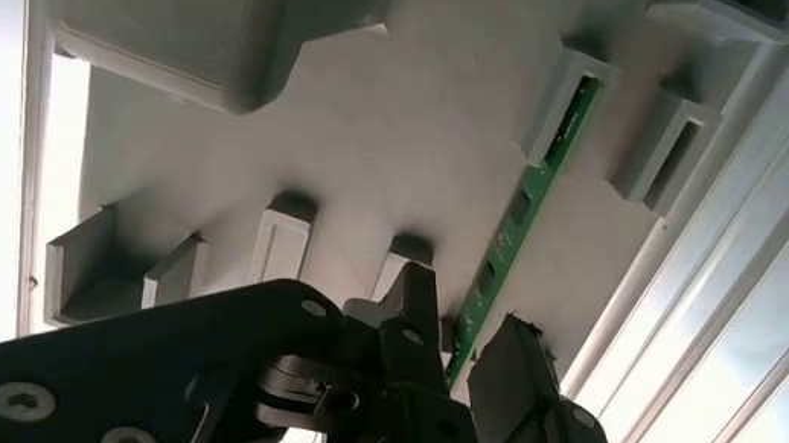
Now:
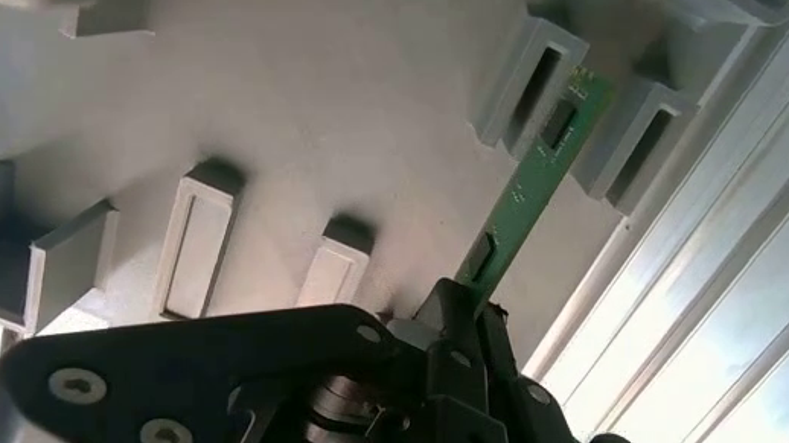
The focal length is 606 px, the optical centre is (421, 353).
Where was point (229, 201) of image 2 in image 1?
[305, 228]
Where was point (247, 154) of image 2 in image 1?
[320, 184]
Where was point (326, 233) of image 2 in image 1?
[391, 249]
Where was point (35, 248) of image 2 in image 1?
[148, 280]
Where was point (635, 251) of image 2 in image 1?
[672, 253]
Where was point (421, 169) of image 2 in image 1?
[473, 188]
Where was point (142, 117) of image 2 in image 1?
[227, 159]
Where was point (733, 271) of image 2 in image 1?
[765, 261]
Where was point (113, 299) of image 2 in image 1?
hidden
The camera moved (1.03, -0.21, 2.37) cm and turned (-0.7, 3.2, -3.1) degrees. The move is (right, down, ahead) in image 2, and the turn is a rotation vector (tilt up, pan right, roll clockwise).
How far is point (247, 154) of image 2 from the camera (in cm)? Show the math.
Match in image 1: (320, 184)
Lens distortion: small
With the camera's turn undone = (320, 184) rotated by (0.7, -3.2, 3.1) degrees = (294, 168)
Disparity in x = 294 - 247 = 47 px
Pixels from centre = 294 - 421 = -127 px
Depth = (focal length · move right - pixels from centre · move ahead) / disparity = (606 · 1.03 - (-127) · 2.37) / 47 = (624.18 - (-300.99)) / 47 = 925.17 / 47 = 19.7 cm
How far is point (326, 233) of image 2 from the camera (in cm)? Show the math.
Match in image 1: (391, 249)
Lens distortion: small
With the camera's turn undone = (391, 249) rotated by (0.7, -3.2, 3.1) degrees = (363, 239)
Disparity in x = 363 - 326 = 37 px
Pixels from centre = 363 - 421 = -58 px
Depth = (focal length · move right - pixels from centre · move ahead) / disparity = (606 · 1.03 - (-58) · 2.37) / 37 = (624.18 - (-137.46)) / 37 = 761.64 / 37 = 20.6 cm
